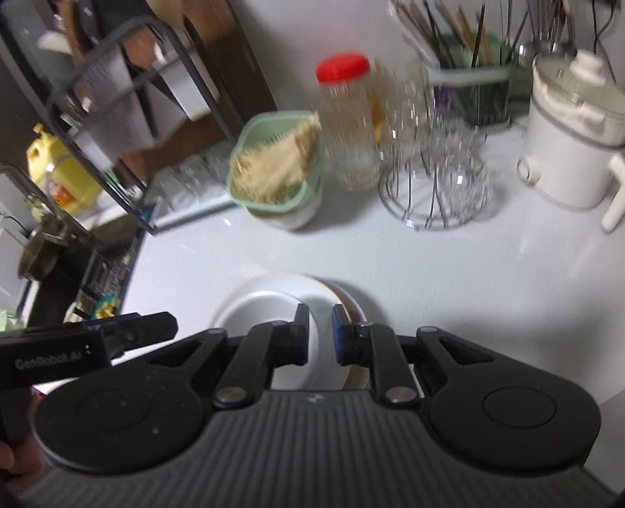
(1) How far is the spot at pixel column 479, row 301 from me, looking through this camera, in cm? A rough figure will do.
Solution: 30 cm
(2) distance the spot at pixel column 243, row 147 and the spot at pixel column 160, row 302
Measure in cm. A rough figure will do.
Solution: 31 cm
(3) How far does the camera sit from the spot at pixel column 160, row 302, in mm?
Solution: 456 mm
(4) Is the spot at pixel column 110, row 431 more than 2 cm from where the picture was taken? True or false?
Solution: true
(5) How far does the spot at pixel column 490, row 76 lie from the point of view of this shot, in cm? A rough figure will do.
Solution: 36 cm
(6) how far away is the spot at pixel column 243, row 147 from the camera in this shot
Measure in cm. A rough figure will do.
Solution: 42 cm
